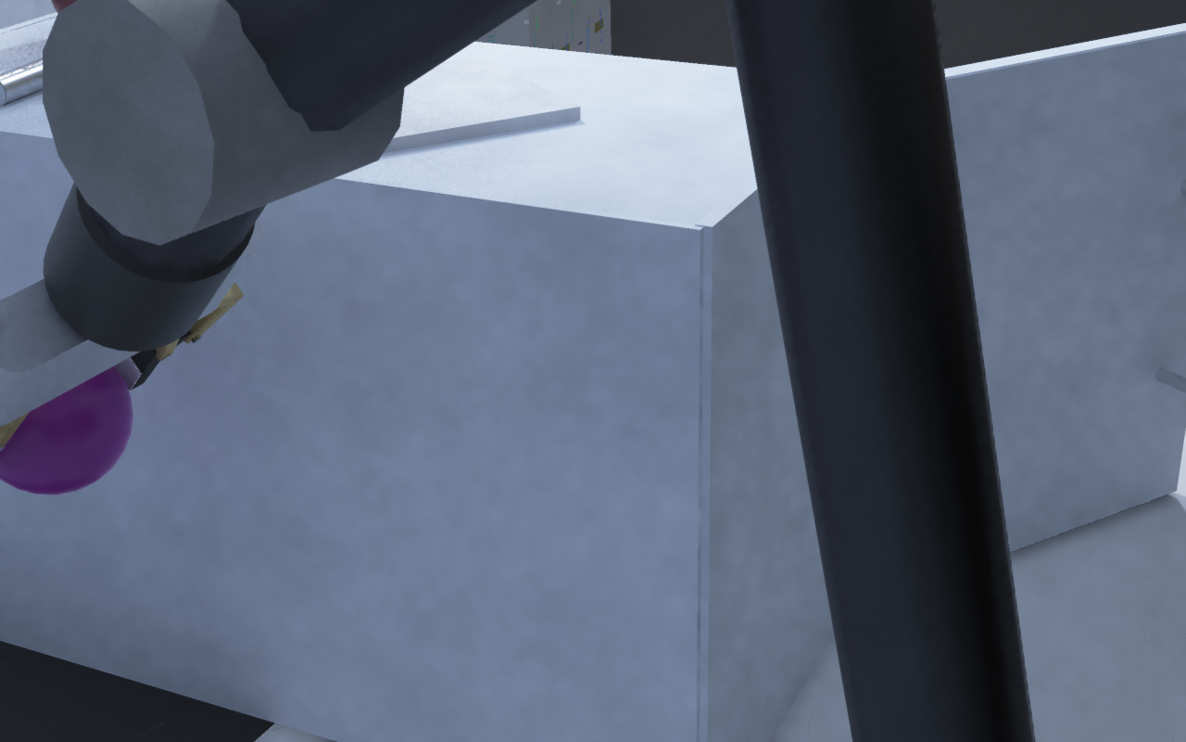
camera range to point (43, 497) = 855mm
point (904, 399) depth estimate = 434mm
point (373, 491) depth value = 754mm
point (25, 272) distance from viewpoint = 797mm
nearer item, point (794, 477) vs point (1009, 652) = Point (1009, 652)
camera depth of point (354, 462) = 753mm
